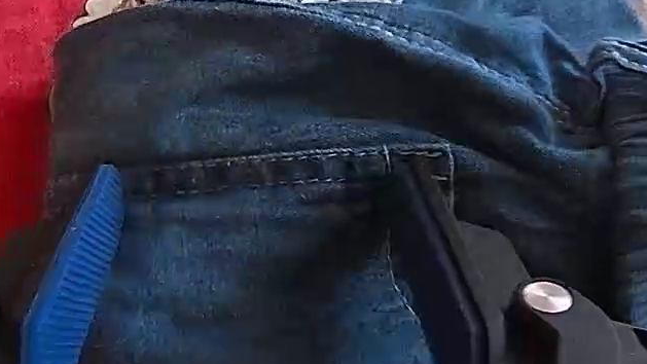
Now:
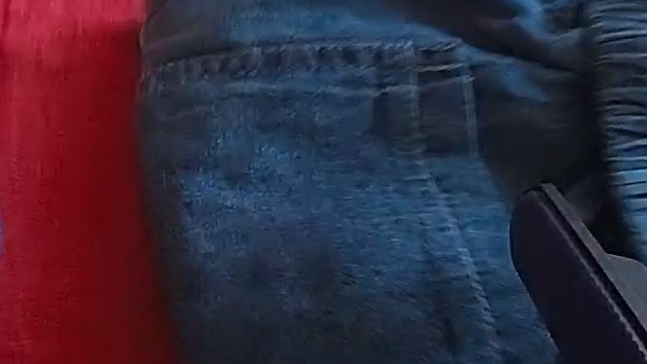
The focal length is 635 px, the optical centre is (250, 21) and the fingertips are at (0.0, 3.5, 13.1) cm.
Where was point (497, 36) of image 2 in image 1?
[498, 145]
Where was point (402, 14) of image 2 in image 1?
[375, 109]
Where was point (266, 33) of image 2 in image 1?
[207, 139]
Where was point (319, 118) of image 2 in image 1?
[281, 246]
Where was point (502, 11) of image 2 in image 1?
[505, 115]
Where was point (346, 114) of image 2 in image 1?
[314, 240]
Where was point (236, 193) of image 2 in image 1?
[186, 341]
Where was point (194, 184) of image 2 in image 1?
[135, 330]
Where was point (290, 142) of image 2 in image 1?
[248, 276]
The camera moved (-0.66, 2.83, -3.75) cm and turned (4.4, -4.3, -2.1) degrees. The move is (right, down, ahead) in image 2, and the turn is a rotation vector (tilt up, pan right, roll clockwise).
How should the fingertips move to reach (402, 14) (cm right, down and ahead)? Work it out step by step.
Match in image 1: (375, 109)
Lens distortion: small
Corrected for the turn = (375, 109) rotated by (-4.4, 4.3, 2.1) degrees = (423, 167)
Disparity in y = 167 − 14 = 153 px
Pixels from centre = 167 − 21 = 146 px
Depth = (focal length × move down − pixels from centre × move ahead) ÷ disparity = (635 × 2.83 − 146 × (-3.75)) ÷ 153 = (1797.05 − (-547.5)) ÷ 153 = 2344.55 ÷ 153 = 15.3 cm
Right of the camera = (x − centre x) × depth ÷ focal length = (402 − 250) × 15.3 ÷ 635 = 3.7 cm
Down from the camera = (y − centre y) × depth ÷ focal length = (14 − 21) × 15.3 ÷ 635 = -0.2 cm
Offset = (right, down, depth) − fingertips = (3.7, -0.2, 15.3) − (0.0, 3.5, 13.1) = (3.7, -3.7, 2.2) cm
Is that point where the fingertips would close? no
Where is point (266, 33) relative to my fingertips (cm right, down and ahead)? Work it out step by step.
Match in image 1: (207, 139)
Lens distortion: small
Corrected for the turn = (207, 139) rotated by (-4.4, 4.3, 2.1) degrees = (249, 189)
Disparity in y = 189 − 33 = 156 px
Pixels from centre = 189 − 21 = 168 px
Depth = (focal length × move down − pixels from centre × move ahead) ÷ disparity = (635 × 2.83 − 168 × (-3.75)) ÷ 156 = (1797.05 − (-630)) ÷ 156 = 2427.05 ÷ 156 = 15.6 cm
Right of the camera = (x − centre x) × depth ÷ focal length = (266 − 250) × 15.6 ÷ 635 = 0.4 cm
Down from the camera = (y − centre y) × depth ÷ focal length = (33 − 21) × 15.6 ÷ 635 = 0.3 cm
Offset = (right, down, depth) − fingertips = (0.4, 0.3, 15.6) − (0.0, 3.5, 13.1) = (0.4, -3.2, 2.5) cm
Is that point where the fingertips would close? no
